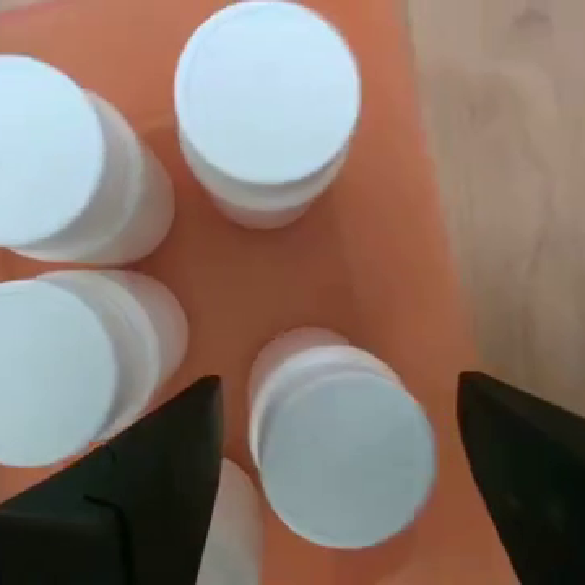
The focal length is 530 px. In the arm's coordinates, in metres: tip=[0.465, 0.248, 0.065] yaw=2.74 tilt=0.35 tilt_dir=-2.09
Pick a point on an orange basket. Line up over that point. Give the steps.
Orange basket: at (390, 244)
Where the gripper would land: (337, 390)
Error right in the image ≈ 0.025 m
Error up in the image ≈ 0.037 m
Image right, in the arm's axes = (cos(yaw), sin(yaw)) = (cos(2.74), sin(2.74)) = (-0.920, 0.391)
Image up, in the arm's axes = (-sin(yaw), cos(yaw)) = (-0.391, -0.920)
Move = error right · image right + error up · image up = 0.025 · (-0.920, 0.391) + 0.037 · (-0.391, -0.920) = (-0.037, -0.024) m
New position = tip + move = (0.465, 0.248) + (-0.037, -0.024) = (0.428, 0.224) m
Distance to move = √((-0.037)² + (-0.024)²) = 0.044 m
Lined up already (within 0.02 m)? 0.044 ≥ 0.02, so no
